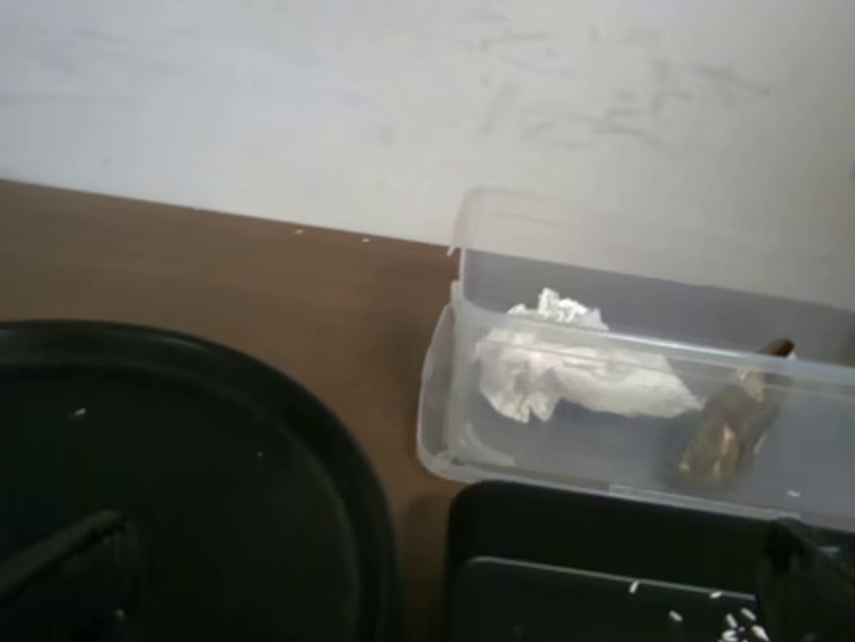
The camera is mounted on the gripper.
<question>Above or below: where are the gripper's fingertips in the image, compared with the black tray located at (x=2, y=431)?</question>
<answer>Below.</answer>
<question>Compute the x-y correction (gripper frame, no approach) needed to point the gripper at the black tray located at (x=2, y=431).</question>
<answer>Left 23 centimetres / down 13 centimetres.</answer>
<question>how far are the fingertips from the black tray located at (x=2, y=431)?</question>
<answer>About 34 centimetres.</answer>
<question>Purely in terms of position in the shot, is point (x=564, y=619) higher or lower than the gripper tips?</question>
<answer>Lower.</answer>
